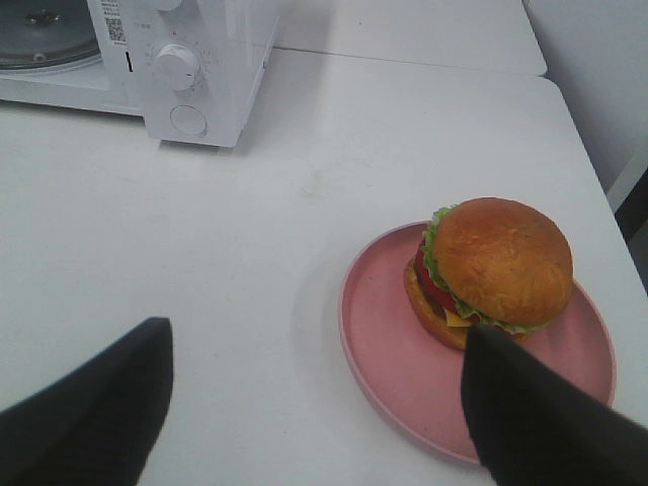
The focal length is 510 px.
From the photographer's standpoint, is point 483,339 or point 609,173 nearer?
point 483,339

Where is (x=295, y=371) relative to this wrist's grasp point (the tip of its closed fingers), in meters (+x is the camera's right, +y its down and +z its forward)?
(-0.022, 0.076, 0.250)

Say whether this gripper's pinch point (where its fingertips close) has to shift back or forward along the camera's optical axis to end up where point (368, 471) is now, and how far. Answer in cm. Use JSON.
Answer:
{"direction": "forward", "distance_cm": 20.7}

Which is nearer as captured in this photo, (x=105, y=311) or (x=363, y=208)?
(x=105, y=311)

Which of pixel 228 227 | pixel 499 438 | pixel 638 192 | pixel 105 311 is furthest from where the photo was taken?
pixel 638 192

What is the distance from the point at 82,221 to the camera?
0.46 metres

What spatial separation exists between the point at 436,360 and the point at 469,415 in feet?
0.88

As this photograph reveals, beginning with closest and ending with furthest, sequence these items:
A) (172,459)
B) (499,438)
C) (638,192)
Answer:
(499,438) → (172,459) → (638,192)

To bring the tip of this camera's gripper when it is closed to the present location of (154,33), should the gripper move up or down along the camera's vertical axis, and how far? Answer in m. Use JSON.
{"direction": "up", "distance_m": 0.195}

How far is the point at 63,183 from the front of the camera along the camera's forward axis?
1.607 ft

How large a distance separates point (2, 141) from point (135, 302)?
0.864 feet

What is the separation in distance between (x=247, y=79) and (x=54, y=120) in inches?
8.45

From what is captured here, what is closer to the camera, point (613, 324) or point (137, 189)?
point (613, 324)

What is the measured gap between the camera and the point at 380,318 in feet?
1.31

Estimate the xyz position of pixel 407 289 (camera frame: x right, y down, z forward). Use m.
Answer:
(0.067, 0.052, 0.406)

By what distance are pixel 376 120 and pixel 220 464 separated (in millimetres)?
397

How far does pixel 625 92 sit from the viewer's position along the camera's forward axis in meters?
0.59

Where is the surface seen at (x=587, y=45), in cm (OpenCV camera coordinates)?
(34.3, -23.4, 66.5)

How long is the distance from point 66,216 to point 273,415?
0.881 feet

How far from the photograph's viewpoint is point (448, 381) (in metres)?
0.37

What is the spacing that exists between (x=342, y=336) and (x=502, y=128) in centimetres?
35.3

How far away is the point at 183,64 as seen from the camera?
0.44 m

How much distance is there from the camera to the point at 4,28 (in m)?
0.55

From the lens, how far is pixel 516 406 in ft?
0.33

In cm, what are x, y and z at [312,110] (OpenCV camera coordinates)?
(-1.4, -13.3, 59.2)

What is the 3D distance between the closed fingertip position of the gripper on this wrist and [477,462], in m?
0.24

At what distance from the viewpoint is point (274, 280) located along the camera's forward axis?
424 mm
